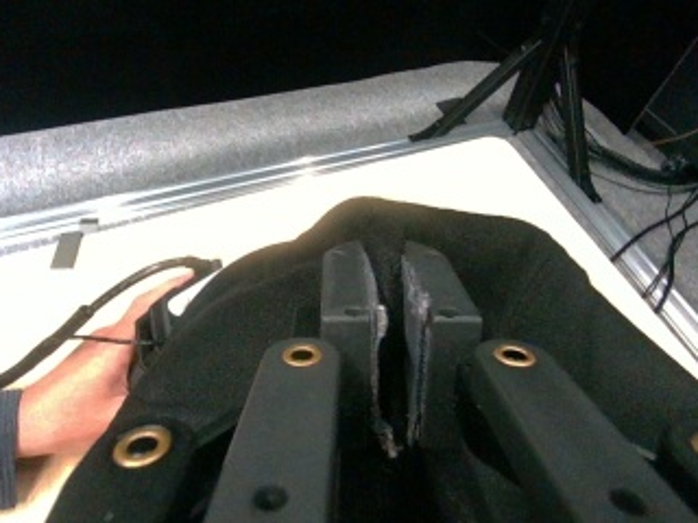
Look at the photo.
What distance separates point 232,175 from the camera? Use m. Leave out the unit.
1.37
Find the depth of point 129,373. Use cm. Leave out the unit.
35
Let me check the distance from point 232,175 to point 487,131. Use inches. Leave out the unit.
33
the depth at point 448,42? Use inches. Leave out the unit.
53
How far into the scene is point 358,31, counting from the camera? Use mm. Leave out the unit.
1188
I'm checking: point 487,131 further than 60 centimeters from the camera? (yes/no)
yes
